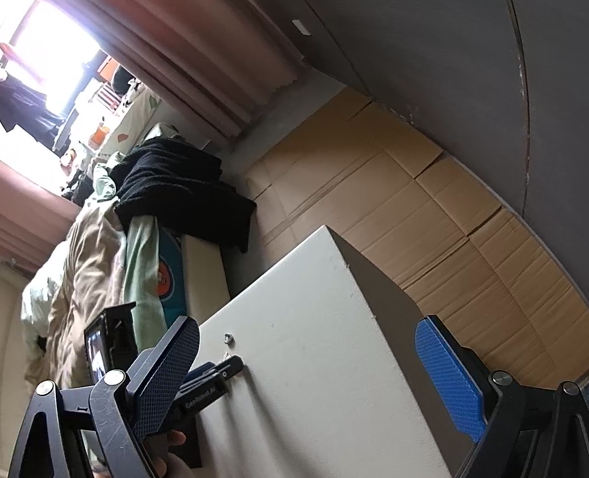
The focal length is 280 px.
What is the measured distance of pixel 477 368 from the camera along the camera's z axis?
70mm

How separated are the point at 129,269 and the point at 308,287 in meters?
0.57

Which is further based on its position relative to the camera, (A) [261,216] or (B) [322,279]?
(A) [261,216]

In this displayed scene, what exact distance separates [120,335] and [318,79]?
154.4 cm

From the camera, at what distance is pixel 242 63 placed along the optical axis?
1.28 m

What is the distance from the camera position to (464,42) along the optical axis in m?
0.30

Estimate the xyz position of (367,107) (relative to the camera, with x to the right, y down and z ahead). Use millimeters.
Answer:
(291, -532, 1025)

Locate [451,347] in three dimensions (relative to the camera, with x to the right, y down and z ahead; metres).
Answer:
(0.055, 0.038, 0.083)

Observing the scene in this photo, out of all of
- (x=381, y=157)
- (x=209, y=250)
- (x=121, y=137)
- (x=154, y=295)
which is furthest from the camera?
(x=121, y=137)

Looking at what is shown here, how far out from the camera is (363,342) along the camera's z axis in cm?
21.3

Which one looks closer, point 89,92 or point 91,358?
point 91,358

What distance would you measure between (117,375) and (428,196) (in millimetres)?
782

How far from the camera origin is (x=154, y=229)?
0.78 meters

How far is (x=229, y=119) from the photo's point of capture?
145.0cm

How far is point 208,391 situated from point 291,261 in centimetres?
15.8

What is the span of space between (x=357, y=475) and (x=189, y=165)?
3.896 feet

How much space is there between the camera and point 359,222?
82.3cm

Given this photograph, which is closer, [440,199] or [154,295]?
[154,295]

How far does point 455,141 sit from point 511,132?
0.892 feet

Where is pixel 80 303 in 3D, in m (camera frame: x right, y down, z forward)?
(-0.605, 0.178, 0.612)

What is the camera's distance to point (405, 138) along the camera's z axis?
0.84 metres

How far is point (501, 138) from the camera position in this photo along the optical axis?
405 millimetres

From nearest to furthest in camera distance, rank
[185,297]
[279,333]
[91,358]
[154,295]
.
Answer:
[91,358], [279,333], [154,295], [185,297]
